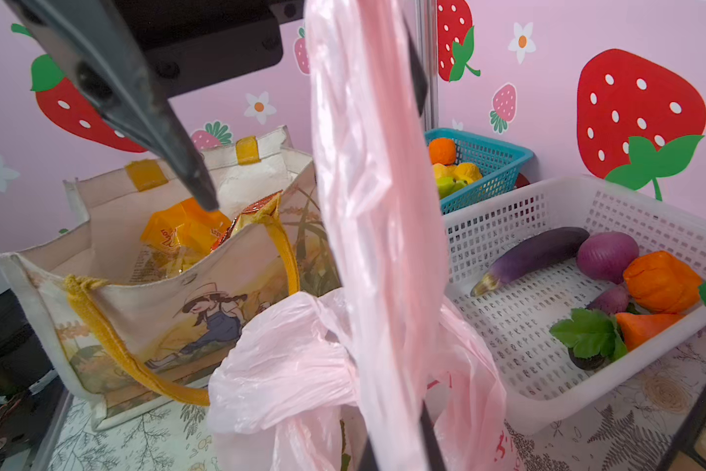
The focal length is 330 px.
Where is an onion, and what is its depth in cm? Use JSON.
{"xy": [609, 251], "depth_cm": 43.3}
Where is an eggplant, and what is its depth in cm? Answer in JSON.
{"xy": [553, 246], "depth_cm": 48.5}
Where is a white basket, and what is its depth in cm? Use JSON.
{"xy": [513, 314], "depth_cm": 43.5}
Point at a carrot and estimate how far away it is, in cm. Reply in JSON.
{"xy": [641, 327], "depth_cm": 33.1}
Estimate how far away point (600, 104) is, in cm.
49.0
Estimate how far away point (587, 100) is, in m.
0.507
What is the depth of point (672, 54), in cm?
39.5
